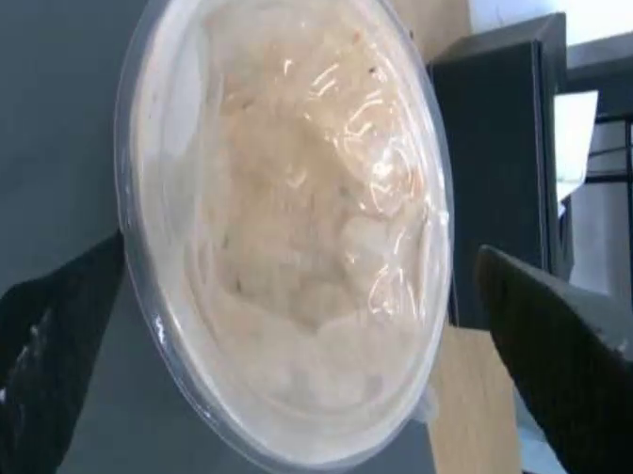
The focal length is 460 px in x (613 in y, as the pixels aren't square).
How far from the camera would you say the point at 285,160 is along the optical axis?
0.657 ft

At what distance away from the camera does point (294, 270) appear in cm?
21.1

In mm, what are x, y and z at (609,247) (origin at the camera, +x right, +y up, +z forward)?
(1485, -46, 2539)

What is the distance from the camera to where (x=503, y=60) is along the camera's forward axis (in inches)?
14.89

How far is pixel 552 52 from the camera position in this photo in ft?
1.323

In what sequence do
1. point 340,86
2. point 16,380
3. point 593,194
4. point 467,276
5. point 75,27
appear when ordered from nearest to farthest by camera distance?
point 16,380, point 75,27, point 340,86, point 467,276, point 593,194

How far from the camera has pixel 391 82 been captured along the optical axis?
8.57 inches

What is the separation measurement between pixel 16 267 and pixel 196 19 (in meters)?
0.087

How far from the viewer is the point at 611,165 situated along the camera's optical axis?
238.3 cm

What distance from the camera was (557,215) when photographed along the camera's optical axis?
415 millimetres

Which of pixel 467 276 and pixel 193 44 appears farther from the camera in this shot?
pixel 467 276

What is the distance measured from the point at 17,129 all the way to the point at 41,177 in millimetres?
14

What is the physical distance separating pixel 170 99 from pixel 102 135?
0.204ft

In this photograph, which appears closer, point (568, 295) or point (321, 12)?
point (568, 295)

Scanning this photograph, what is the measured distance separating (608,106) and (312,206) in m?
0.548

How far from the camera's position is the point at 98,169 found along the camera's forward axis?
0.169 metres

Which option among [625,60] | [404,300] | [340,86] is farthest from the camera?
[625,60]

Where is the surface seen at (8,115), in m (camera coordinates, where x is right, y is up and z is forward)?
(-0.103, 0.031, 0.143)

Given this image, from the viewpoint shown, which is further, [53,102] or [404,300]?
[404,300]

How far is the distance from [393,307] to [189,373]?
13.9 cm

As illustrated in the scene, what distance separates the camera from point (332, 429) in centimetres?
19.5

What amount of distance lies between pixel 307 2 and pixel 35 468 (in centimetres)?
14.7

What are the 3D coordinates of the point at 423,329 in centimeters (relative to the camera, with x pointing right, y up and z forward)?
(5.6, -3.7, 25.4)
